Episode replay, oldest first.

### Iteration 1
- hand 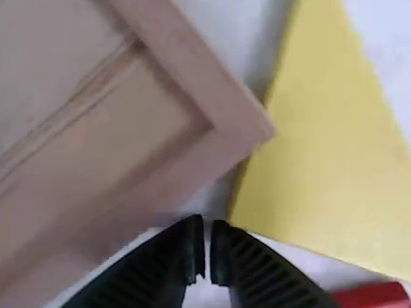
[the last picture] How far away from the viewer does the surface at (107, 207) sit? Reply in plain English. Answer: It's about 11.6 cm away.

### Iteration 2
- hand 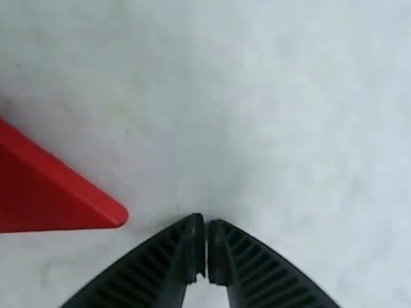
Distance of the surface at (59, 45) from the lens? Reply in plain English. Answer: About 10.0 cm from the camera.

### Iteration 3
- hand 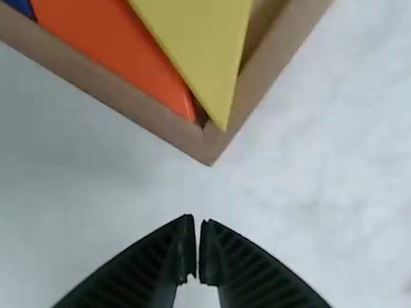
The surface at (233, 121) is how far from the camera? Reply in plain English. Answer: Somewhere near 12.8 cm.
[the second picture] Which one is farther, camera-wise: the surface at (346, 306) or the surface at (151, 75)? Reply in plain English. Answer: The surface at (346, 306), by depth.
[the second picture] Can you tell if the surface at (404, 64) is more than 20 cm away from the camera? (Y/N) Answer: N

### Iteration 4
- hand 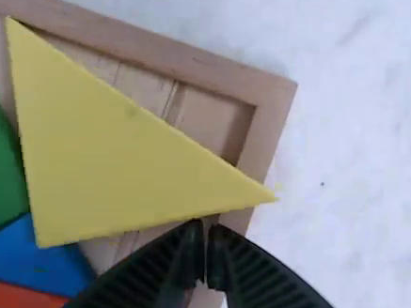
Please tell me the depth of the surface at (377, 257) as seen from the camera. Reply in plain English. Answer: Estimated at 13.1 cm.
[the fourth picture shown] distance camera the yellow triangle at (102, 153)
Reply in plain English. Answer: That's 12.6 cm.
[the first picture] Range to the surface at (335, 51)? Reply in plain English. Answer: Roughly 9.9 cm.
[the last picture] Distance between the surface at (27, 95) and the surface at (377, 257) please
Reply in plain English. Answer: Roughly 11.8 cm.
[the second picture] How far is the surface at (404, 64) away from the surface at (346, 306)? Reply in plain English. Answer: Around 7.1 cm, point to point.
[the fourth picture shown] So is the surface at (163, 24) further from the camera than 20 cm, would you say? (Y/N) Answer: N
